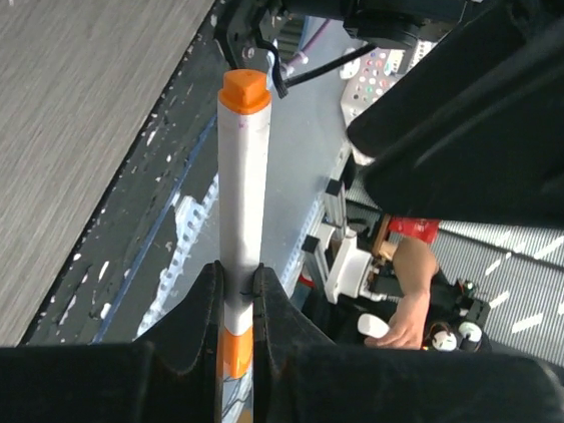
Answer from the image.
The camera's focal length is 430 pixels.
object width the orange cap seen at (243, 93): 1.1 cm
